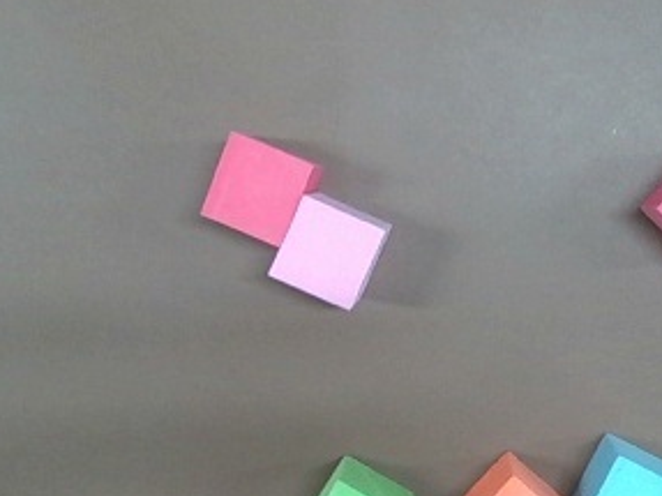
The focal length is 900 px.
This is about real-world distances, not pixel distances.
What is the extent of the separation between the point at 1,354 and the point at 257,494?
8.50 inches

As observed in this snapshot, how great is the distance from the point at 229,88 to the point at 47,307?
0.691 ft

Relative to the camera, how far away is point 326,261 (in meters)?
0.60

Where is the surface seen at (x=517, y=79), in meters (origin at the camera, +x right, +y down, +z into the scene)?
(0.135, -0.121, 0.635)

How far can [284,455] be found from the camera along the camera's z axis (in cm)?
68.1

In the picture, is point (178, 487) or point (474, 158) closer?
point (474, 158)

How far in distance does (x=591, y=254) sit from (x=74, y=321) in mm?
384

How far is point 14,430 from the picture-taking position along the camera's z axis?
706 mm

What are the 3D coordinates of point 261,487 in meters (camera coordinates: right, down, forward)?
(-0.051, 0.182, 0.685)

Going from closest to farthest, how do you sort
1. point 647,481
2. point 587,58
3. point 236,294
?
point 647,481, point 587,58, point 236,294

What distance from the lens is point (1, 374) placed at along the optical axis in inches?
27.73

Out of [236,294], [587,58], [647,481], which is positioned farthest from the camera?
[236,294]

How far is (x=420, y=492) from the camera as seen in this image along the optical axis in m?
0.67

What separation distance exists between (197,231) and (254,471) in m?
0.18

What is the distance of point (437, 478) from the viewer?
0.67 metres

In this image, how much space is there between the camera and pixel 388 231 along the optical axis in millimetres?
609

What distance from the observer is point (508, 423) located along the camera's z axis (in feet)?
2.15

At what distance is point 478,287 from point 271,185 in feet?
0.55

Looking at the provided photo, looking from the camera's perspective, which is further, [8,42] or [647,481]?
[8,42]

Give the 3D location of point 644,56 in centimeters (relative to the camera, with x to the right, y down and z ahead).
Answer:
(22.5, -13.8, 62.1)

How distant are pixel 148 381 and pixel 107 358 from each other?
3.5cm

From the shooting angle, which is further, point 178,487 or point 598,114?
point 178,487

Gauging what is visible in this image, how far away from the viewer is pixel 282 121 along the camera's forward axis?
66.2 centimetres
